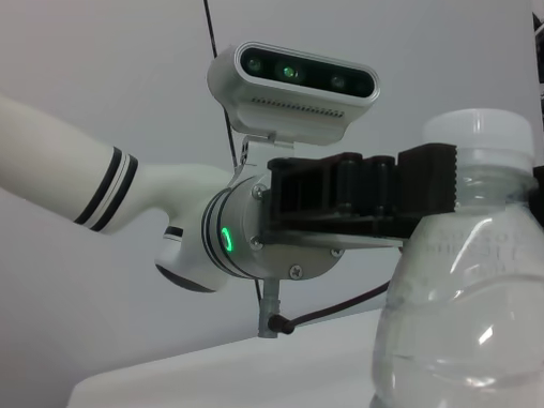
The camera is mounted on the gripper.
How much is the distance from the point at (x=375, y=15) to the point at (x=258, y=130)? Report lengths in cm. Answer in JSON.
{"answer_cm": 48}

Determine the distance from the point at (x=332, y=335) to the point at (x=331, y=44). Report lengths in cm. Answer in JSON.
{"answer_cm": 35}

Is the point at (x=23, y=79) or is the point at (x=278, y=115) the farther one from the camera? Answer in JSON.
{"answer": "point at (x=23, y=79)"}

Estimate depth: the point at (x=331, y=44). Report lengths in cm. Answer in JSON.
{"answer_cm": 78}

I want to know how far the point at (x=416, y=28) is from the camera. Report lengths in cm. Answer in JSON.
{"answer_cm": 79}

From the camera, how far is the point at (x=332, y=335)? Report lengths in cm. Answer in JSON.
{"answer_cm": 77}

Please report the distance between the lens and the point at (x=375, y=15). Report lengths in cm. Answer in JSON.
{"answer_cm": 78}

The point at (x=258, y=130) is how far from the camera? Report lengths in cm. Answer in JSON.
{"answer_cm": 36}

